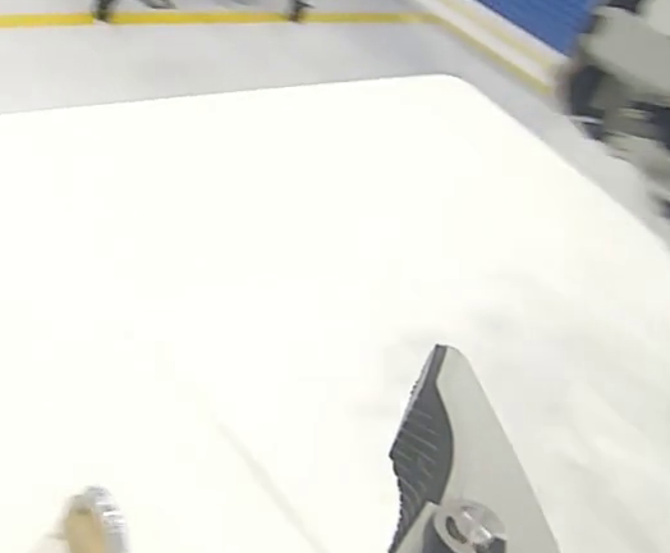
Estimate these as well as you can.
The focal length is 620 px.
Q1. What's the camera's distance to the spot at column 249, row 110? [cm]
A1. Close to 64.2 cm.

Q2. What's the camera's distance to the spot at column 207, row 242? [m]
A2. Estimated at 0.471 m.

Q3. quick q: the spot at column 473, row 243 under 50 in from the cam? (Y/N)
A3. Y

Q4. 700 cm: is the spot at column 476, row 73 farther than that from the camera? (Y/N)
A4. N

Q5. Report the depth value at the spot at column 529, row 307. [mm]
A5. That's 608 mm.

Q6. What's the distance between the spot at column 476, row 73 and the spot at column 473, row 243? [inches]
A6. My estimate is 111.1 in.

